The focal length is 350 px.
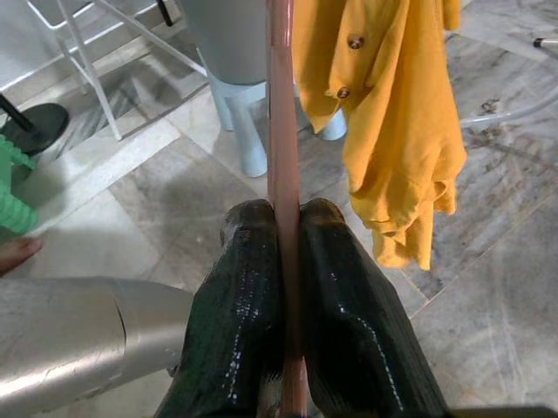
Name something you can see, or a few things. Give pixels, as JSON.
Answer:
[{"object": "pinkish-copper wire hanger", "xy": [282, 121]}]

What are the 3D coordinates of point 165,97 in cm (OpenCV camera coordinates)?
(-44.2, -42.9, 138.6)

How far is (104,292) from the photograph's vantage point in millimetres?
302

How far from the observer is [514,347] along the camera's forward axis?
27.65 inches

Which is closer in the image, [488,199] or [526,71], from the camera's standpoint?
[488,199]

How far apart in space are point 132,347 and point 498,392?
695 mm

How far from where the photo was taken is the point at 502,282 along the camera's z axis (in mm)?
771

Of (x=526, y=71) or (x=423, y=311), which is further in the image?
(x=526, y=71)

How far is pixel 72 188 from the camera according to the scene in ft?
4.042

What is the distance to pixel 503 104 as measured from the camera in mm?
1019

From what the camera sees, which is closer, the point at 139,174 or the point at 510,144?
the point at 510,144

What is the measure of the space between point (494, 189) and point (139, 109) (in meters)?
1.233

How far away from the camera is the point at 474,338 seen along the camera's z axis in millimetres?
725

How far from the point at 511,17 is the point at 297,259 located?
5.133 feet

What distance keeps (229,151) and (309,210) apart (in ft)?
3.582

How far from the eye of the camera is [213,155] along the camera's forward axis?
3.775ft

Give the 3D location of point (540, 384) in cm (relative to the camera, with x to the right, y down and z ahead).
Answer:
(48.7, 33.0, 66.3)

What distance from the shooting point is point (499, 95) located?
1.042 m
